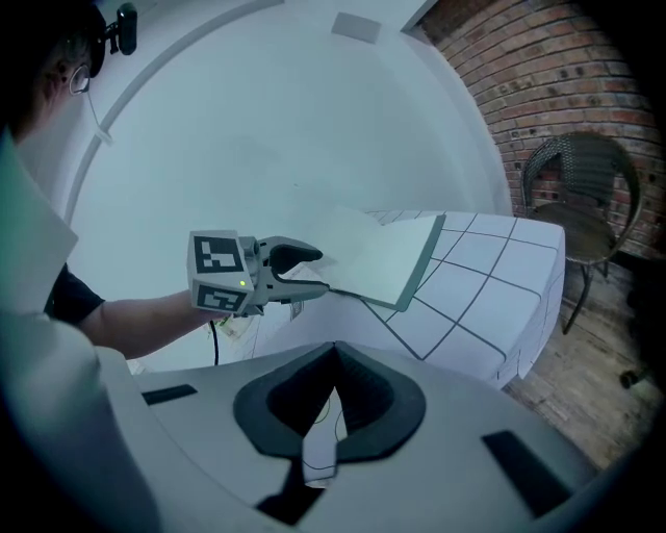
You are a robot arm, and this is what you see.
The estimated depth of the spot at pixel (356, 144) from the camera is 56.8 centimetres.
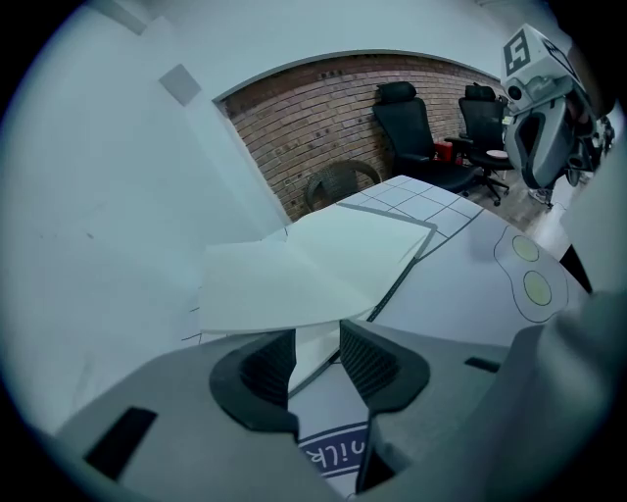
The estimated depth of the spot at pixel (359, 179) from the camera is 111.4 centimetres.
